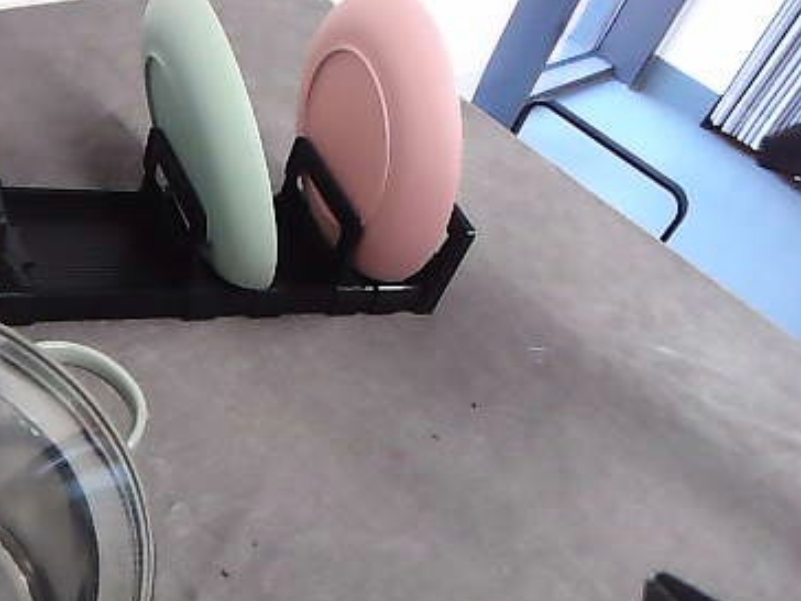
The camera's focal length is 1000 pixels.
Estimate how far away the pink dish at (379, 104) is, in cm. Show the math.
Physical size ≈ 17.2 cm
Edge pixels: (336, 6), (439, 247)
Size in the image = √((439 - 336)² + (247 - 6)²) = 262 px
Distance from the camera = focal length · physical size / size in the image = 1000 · 17.2 / 262 = 65.6 cm
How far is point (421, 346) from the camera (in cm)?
73.2
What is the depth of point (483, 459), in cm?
66.5
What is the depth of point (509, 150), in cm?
100.3
